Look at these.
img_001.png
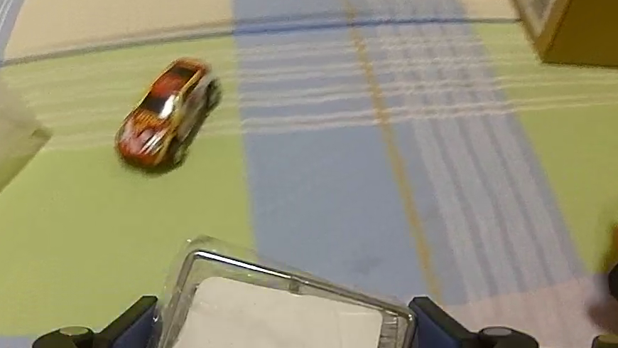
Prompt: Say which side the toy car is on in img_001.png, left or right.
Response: Left

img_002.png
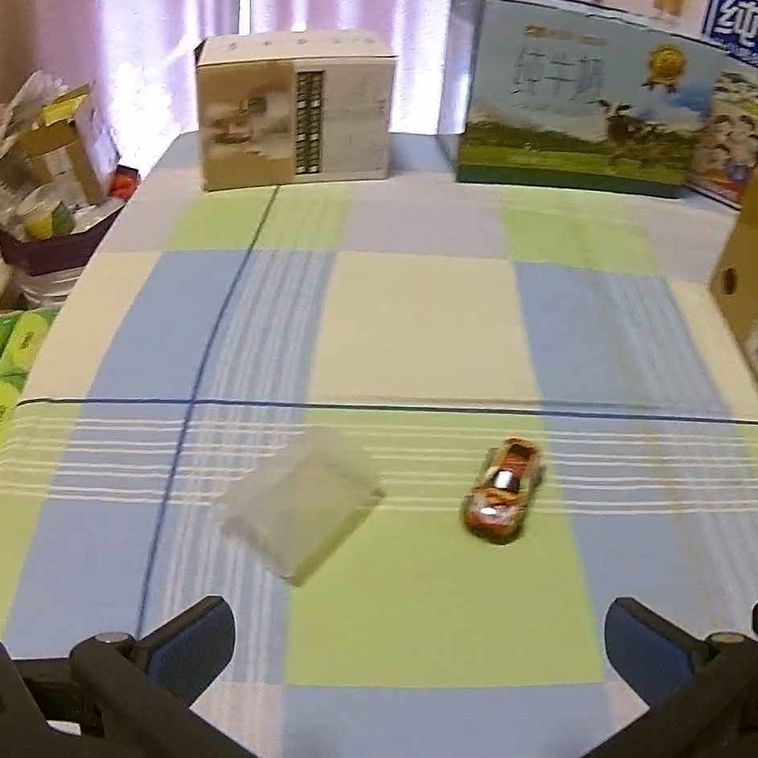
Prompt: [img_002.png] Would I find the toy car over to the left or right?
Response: Right

